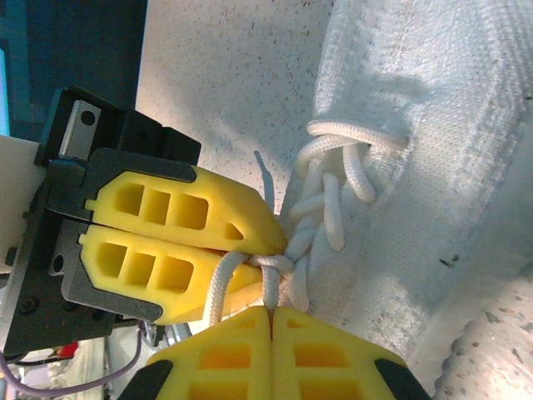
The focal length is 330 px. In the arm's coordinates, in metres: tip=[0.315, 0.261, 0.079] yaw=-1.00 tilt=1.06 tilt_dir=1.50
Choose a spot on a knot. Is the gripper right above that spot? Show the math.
Knot: at (275, 265)
Spot straight below the gripper: (353, 308)
Error right in the image ~ -0.004 m
Error up in the image ~ 0.017 m
Image right, in the arm's axes = (cos(yaw), sin(yaw)) = (cos(-1.00), sin(-1.00)) = (0.540, -0.841)
Image up, in the arm's axes = (-sin(yaw), cos(yaw)) = (0.841, 0.540)
Move = error right * image right + error up * image up = -0.004 * (0.540, -0.841) + 0.017 * (0.841, 0.540) = (0.012, 0.013) m
New position = tip + move = (0.315, 0.261) + (0.012, 0.013) = (0.327, 0.274) m
Length of the move = sqrt(0.012**2 + 0.013**2) = 0.018 m
Lined up (within 0.02 m)? 0.018 < 0.02, so yes
